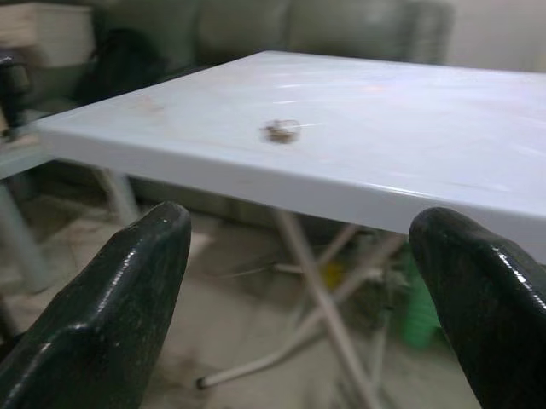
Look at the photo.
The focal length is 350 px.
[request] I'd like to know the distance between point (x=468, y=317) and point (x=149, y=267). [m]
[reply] Looks like 0.068 m.
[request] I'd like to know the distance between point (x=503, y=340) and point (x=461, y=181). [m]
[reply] Looks like 0.288 m.
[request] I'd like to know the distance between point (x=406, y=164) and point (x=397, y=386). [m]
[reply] Looks like 0.750 m.
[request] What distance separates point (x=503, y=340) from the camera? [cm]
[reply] It's roughly 6.4 cm from the lens.
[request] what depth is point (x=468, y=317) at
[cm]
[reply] Point (x=468, y=317) sits about 7.4 cm away.
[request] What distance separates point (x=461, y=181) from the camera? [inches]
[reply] Depth: 12.5 in.
